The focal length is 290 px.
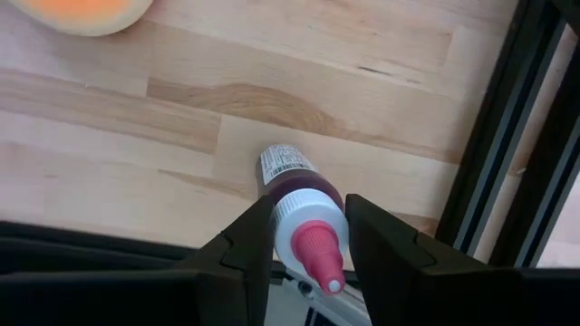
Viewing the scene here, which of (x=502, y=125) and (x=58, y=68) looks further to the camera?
(x=502, y=125)

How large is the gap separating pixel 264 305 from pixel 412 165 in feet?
0.577

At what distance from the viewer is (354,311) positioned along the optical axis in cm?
19.4

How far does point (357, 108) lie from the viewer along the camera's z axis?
0.206 metres

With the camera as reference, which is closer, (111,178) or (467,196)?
(111,178)

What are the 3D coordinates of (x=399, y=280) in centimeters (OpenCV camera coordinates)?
(2.5, 2.7, 6.7)

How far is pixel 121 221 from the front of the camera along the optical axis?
0.201m

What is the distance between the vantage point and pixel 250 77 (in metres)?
0.191

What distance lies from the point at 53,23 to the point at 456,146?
0.263 metres

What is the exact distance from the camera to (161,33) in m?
0.176

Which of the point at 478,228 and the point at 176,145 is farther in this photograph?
the point at 478,228

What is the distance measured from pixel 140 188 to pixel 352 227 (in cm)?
15.8

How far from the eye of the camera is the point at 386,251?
0.240 ft

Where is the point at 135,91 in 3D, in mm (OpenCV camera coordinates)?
(-96, -45, 184)

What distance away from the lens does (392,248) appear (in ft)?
0.227

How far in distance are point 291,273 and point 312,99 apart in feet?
0.420

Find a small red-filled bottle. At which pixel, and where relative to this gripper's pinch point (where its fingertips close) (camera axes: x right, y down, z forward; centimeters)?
(304, 213), offset (-0.5, -0.1, -0.6)

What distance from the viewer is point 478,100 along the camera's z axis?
211mm
